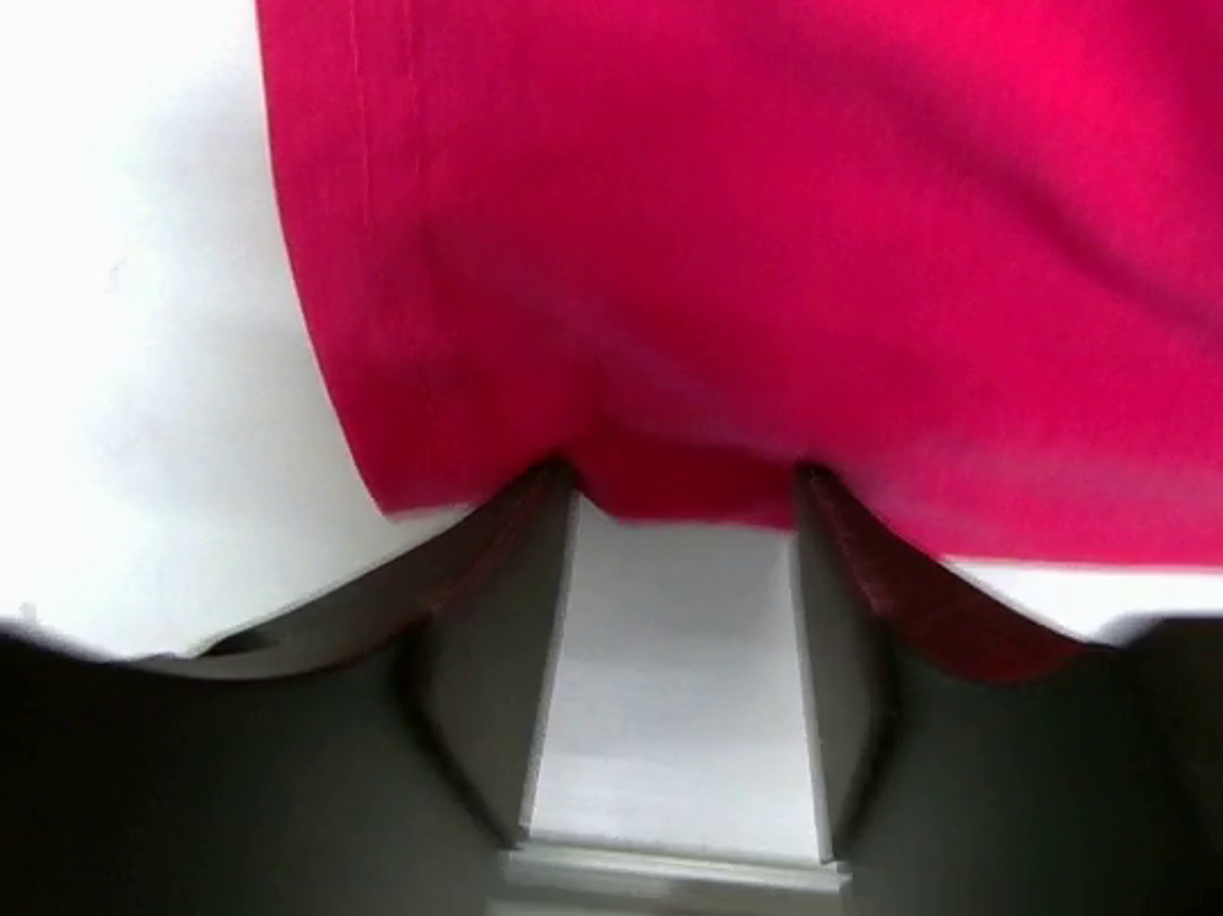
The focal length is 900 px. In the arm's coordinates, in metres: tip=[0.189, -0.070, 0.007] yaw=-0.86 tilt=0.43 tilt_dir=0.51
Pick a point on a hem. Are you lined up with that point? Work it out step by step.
Hem: pixel (680, 476)
Where the gripper would land: (678, 479)
Offset right in the picture ~ 0.000 m
Offset up in the picture ~ 0.001 m
Picture right, in the arm's axes = (cos(yaw), sin(yaw)) = (cos(-0.86), sin(-0.86)) = (0.652, -0.758)
Picture up, in the arm's axes = (-sin(yaw), cos(yaw)) = (0.758, 0.652)
Move = offset right * picture right + offset up * picture up = 0.000 * (0.652, -0.758) + 0.001 * (0.758, 0.652) = (0.001, 0.001) m
Target = tip + move = (0.189, -0.070) + (0.001, 0.001) = (0.190, -0.069) m
Distance to move = sqrt(0.001**2 + 0.001**2) = 0.001 m
Lined up (within 0.02 m)? 0.001 < 0.02, so yes
